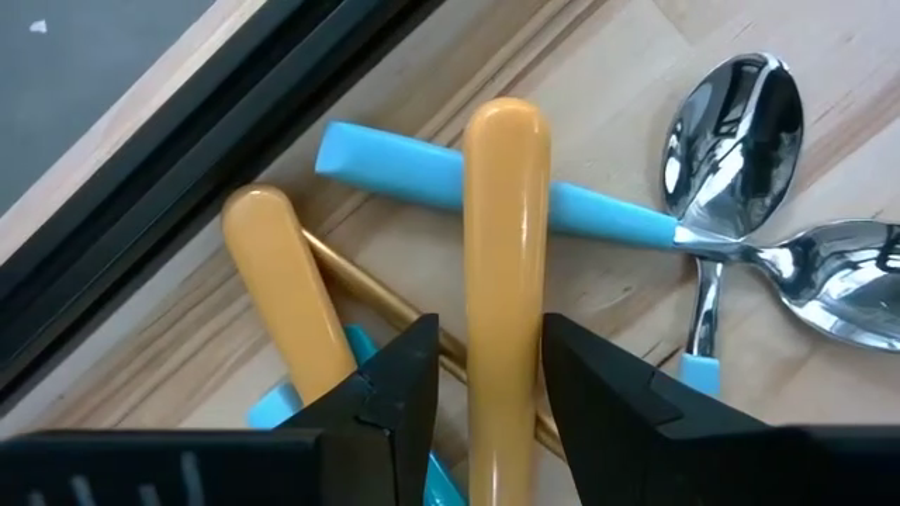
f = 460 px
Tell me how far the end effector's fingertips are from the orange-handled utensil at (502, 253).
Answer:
roughly 2.4 centimetres
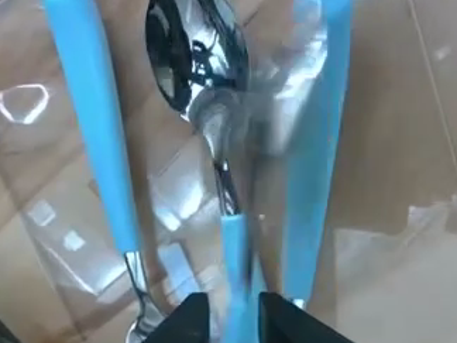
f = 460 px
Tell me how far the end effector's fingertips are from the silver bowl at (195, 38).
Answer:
roughly 7.3 centimetres
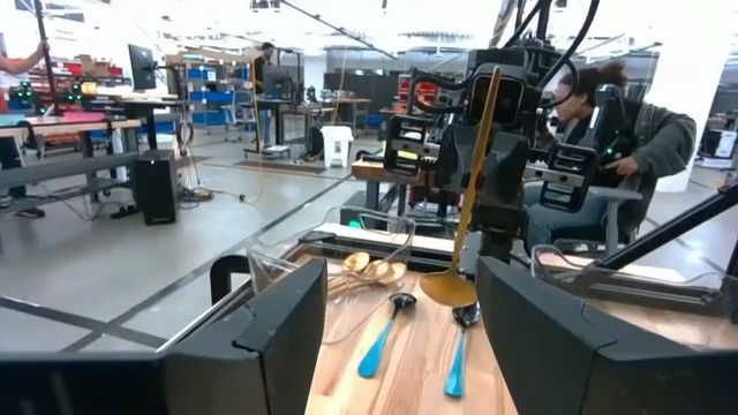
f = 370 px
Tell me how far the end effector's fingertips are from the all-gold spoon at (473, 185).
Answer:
roughly 19.5 centimetres
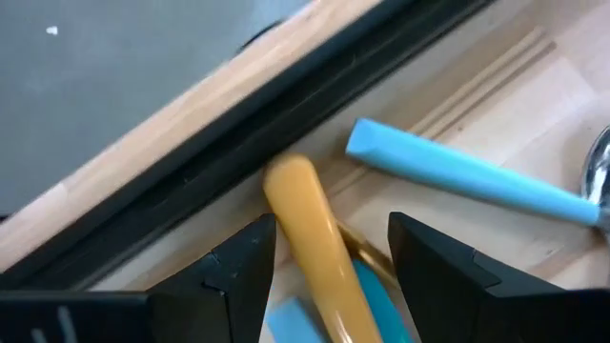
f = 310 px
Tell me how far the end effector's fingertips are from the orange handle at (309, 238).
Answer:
roughly 1.1 centimetres
